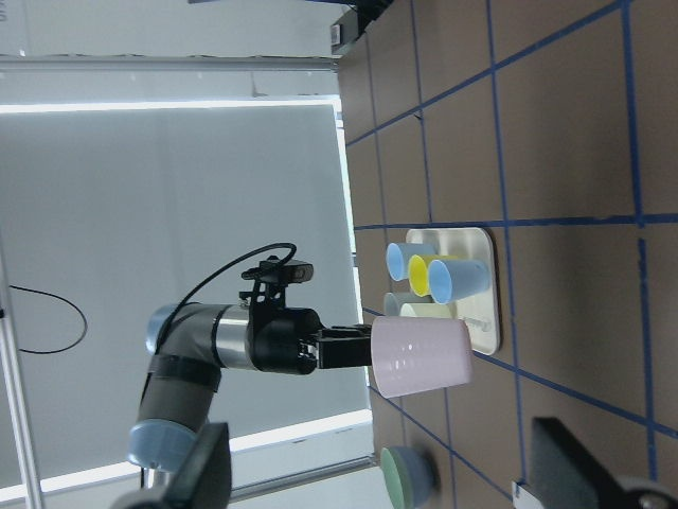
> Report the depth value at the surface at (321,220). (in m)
Approximately 2.024 meters
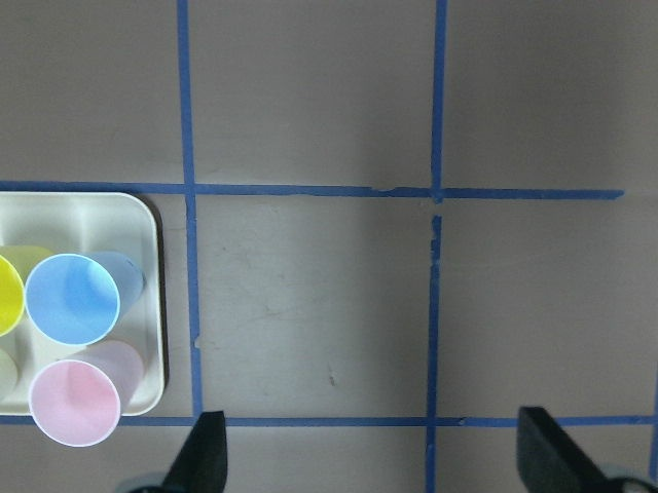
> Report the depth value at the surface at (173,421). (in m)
Approximately 0.494 meters
